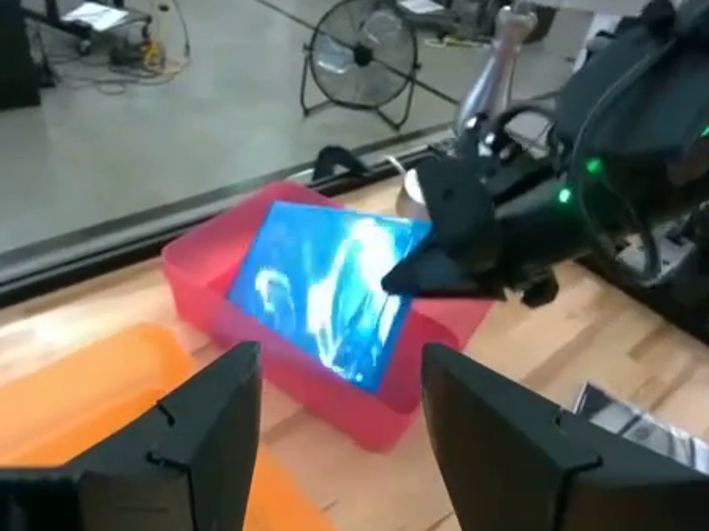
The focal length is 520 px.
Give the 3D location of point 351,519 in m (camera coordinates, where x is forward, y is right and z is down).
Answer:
(0.368, -0.003, 0.184)

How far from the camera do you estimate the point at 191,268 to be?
47.2cm

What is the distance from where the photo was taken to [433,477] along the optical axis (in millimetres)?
399

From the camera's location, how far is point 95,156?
86.30 inches

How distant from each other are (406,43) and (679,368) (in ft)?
8.32

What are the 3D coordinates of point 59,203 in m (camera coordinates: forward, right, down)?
(1.910, -1.165, -0.246)

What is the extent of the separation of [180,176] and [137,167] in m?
0.20

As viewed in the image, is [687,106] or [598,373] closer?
[687,106]

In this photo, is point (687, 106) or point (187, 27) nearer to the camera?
point (687, 106)

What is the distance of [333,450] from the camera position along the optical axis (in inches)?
15.88

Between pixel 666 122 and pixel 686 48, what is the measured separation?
0.04 metres

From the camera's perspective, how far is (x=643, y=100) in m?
0.25

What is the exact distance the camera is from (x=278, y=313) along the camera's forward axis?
1.370ft

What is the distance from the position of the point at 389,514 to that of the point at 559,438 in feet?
1.13

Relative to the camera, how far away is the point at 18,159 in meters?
2.06

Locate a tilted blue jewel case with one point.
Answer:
(325,287)

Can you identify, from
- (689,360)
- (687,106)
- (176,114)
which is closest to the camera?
(687,106)

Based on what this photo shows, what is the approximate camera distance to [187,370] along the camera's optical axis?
0.38 m
